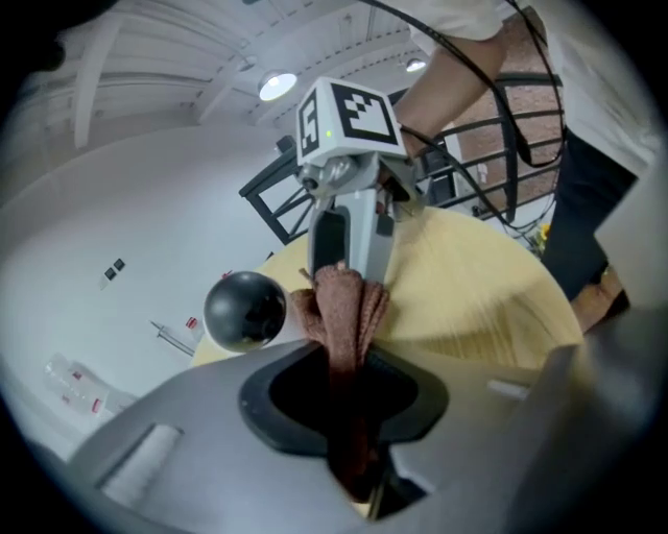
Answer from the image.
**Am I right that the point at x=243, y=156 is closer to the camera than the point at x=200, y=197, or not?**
Nope.

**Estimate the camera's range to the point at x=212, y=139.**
Around 1.78 metres.

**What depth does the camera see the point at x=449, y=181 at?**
Around 3.27 metres.

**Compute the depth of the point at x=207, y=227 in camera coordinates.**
Around 1.60 metres.

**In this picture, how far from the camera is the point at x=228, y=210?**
Around 1.93 metres.

